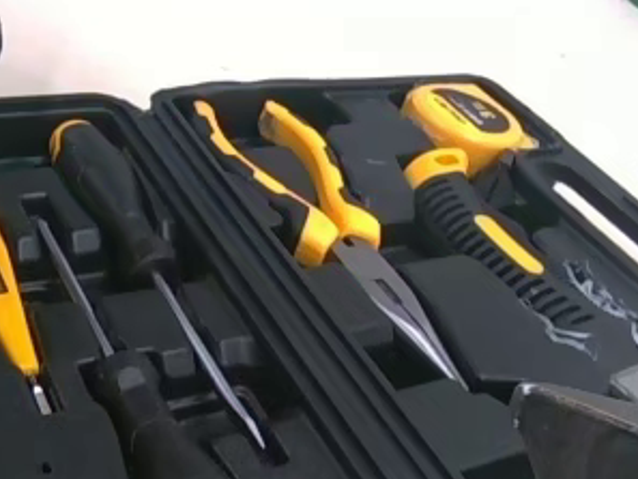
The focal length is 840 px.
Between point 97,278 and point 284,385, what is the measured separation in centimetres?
7.4

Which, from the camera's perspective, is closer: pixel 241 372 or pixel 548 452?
pixel 548 452

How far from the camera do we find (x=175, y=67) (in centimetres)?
42.3

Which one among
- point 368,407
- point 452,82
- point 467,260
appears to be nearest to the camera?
point 368,407

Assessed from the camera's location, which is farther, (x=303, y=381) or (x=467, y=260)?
(x=467, y=260)

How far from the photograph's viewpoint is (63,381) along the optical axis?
0.222m

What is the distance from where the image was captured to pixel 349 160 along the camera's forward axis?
0.346m

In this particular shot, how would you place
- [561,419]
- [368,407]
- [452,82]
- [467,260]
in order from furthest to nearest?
[452,82] > [467,260] > [368,407] > [561,419]

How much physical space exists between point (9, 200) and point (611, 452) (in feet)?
0.765

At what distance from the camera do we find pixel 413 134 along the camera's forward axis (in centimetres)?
38.1

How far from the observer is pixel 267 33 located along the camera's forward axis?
0.484 m

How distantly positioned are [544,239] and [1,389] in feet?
0.706

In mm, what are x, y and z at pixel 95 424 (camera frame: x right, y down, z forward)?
(-58, 48, 213)

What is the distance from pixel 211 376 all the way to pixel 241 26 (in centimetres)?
28.4

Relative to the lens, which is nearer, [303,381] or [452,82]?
[303,381]

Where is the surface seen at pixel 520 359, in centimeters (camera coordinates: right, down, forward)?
(6.3, 3.9, 28.0)

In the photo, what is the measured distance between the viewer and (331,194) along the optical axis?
322 mm

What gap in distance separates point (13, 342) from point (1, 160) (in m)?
0.105

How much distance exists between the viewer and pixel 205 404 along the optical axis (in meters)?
0.240

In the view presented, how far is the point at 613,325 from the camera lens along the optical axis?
30.9cm

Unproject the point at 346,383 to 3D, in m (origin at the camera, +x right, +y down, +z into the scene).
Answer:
(0.008, 0.042, 0.246)

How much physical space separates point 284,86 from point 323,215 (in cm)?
9.0

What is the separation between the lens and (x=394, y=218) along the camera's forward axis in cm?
33.3
